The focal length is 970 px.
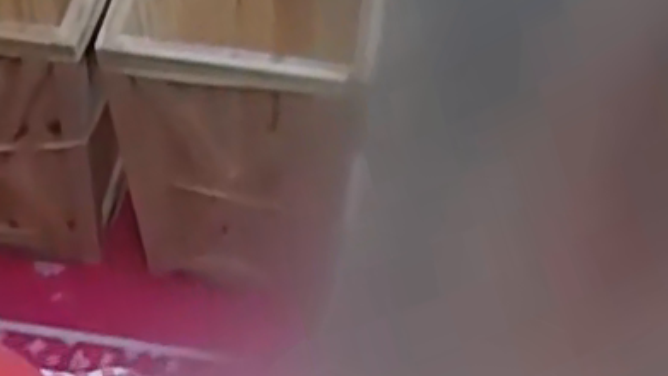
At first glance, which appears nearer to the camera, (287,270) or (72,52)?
(72,52)

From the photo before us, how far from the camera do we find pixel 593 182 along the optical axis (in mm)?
855

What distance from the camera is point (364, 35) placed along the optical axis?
822 mm

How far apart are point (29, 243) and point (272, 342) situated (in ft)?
1.054

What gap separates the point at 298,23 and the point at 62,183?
0.321 m

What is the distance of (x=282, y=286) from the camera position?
1104 millimetres

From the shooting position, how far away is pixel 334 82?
2.798 ft

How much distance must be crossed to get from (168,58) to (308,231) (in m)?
0.284

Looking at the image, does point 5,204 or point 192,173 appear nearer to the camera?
point 192,173

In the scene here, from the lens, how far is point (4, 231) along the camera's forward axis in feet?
3.759

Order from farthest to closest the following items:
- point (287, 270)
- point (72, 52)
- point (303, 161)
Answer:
point (287, 270) → point (303, 161) → point (72, 52)

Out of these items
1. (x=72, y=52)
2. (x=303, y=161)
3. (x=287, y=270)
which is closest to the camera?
(x=72, y=52)

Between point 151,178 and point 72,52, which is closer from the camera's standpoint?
point 72,52

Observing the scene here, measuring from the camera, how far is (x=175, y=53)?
0.841 metres

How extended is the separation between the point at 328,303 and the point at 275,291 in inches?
2.50

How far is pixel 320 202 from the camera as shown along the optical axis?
100.7cm

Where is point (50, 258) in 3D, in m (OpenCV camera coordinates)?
(-0.351, 0.087, 1.169)

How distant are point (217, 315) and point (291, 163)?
316mm

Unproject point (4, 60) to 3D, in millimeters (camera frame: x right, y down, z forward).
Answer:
(-301, -116, 862)

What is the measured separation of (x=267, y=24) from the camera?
108.2 centimetres

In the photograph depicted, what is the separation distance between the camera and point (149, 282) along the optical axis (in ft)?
3.885

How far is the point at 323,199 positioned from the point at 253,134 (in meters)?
0.118

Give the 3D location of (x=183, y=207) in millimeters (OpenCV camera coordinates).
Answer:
(-166, 22, 1050)
